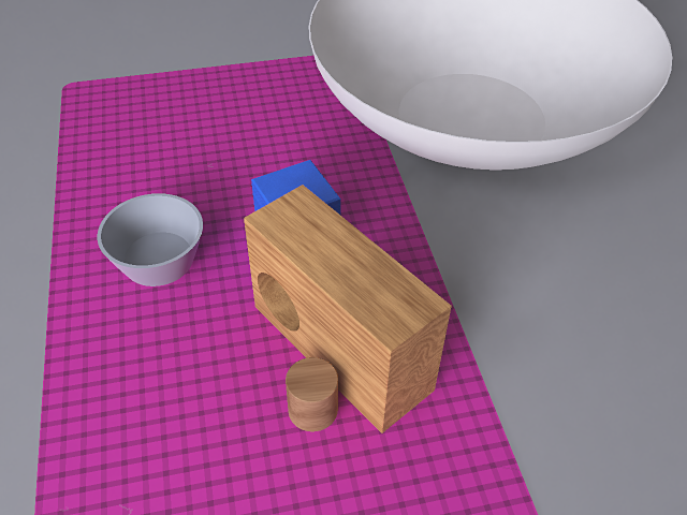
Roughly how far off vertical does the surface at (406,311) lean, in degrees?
90
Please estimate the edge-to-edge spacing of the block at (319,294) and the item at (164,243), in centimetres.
4.5
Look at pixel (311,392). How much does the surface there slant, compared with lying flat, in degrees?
0
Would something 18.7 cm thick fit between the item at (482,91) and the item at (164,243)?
No
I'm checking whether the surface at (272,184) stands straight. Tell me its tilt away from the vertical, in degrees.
90
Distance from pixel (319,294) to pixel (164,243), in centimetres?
16.4
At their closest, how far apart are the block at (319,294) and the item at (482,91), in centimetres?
7.9
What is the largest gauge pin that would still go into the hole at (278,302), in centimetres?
4.0
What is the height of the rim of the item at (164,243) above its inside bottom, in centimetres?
2.6
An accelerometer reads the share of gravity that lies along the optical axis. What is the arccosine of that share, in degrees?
42
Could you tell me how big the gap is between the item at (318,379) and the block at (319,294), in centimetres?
0.5
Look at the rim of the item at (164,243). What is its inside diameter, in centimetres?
6.2
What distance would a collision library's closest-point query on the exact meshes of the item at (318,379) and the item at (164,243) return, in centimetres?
10.8
